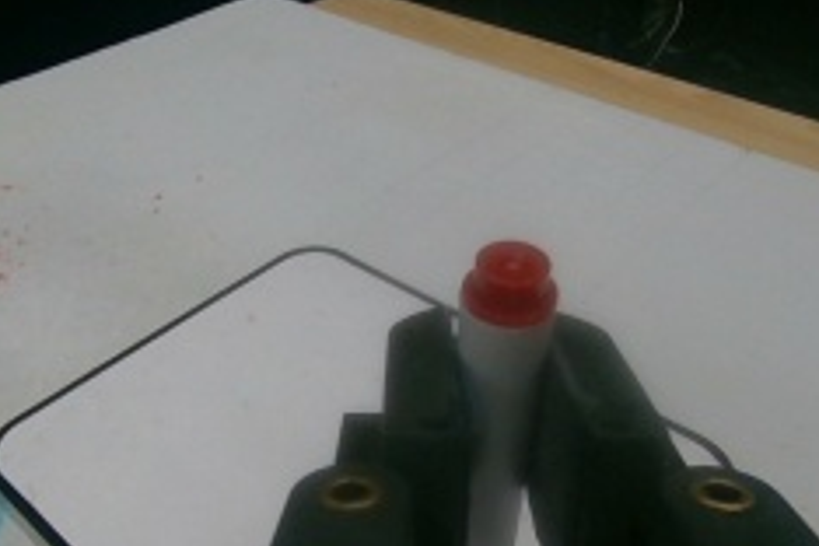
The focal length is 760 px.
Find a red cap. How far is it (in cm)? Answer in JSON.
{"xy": [509, 292], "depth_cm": 8.8}
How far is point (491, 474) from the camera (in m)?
0.10
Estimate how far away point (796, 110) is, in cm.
165.3
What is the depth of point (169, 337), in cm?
29.1
